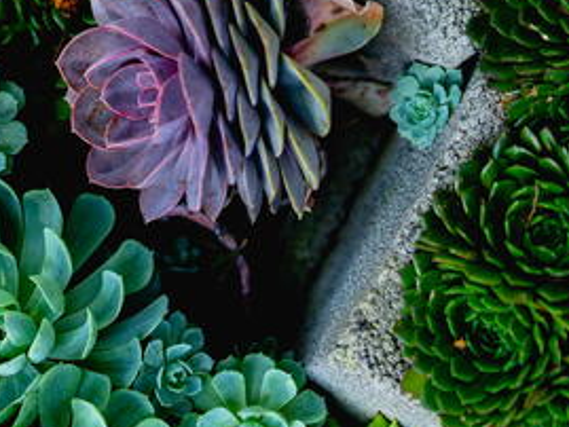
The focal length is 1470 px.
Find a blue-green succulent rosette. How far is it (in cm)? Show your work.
Pixel: (424, 102)
Edge pixels: (407, 138), (441, 66)
Span in the image = √((441 − 407)² + (138 − 66)²) = 80 px
Physical span ≈ 3.4 cm
Depth = focal length × physical span / span in the image = 1470 × 3.4 / 80 = 62.5 cm
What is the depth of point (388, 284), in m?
0.626
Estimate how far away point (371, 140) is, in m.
0.711
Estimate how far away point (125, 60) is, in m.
0.562
